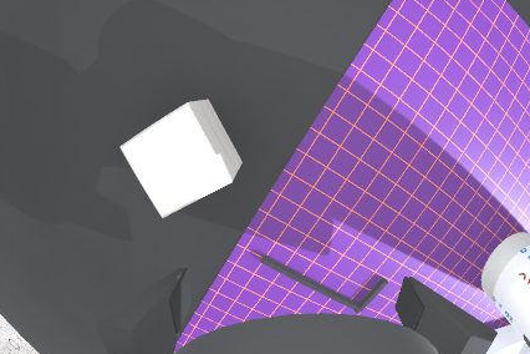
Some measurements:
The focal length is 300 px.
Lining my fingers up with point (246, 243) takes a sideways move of 1 inch left.
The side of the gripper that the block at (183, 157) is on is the left.
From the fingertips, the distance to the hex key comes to 1 inch.
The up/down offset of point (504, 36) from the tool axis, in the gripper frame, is 5 inches up.
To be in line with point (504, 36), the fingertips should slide 4 inches right.
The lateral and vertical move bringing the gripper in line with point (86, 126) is 4 inches left and 3 inches up.
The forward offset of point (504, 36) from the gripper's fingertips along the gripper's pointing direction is 1 inch.
